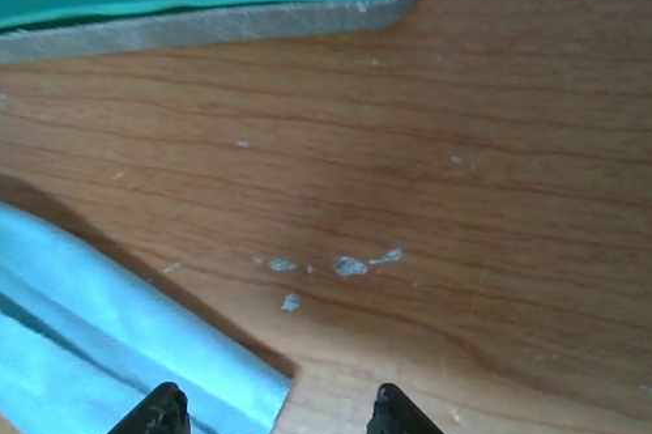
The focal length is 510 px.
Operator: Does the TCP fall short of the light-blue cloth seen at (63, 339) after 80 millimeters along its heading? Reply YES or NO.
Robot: NO
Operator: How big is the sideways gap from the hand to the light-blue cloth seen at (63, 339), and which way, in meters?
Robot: Left by 0.058 meters
